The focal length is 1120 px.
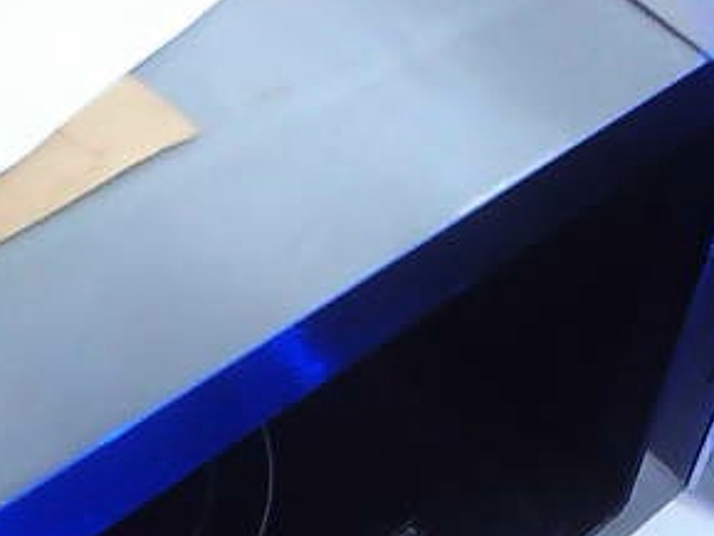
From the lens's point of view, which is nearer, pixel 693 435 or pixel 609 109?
pixel 609 109

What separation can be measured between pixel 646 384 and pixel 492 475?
8.2 centimetres

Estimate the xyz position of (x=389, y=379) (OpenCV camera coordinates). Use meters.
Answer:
(0.012, 0.043, 0.428)

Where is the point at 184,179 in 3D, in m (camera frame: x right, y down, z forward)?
(-0.028, -0.015, 0.183)

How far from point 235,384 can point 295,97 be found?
0.194 feet

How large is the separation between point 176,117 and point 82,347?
0.050m

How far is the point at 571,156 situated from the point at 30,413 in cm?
10.1

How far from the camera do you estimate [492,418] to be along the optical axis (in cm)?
40.7

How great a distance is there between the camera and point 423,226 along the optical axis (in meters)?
0.178

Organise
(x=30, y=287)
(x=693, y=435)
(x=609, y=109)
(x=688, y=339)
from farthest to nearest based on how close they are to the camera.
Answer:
(x=693, y=435)
(x=688, y=339)
(x=609, y=109)
(x=30, y=287)

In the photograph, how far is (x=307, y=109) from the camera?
19.7 cm

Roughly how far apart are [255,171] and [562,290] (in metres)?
0.178

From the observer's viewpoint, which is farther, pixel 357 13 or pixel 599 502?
pixel 599 502

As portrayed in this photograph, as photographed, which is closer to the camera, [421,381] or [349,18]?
[349,18]

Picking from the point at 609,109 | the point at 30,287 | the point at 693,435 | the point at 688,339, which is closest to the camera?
the point at 30,287

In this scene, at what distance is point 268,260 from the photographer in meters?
0.172

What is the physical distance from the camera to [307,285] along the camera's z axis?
0.554ft

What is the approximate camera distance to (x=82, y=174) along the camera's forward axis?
18.1 cm

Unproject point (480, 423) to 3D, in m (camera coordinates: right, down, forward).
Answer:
(0.046, 0.057, 0.412)

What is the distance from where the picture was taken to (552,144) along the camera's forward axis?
19.3cm

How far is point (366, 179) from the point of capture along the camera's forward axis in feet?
0.608

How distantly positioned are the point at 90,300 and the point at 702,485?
0.316 m

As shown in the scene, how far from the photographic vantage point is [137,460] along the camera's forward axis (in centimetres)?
15.7
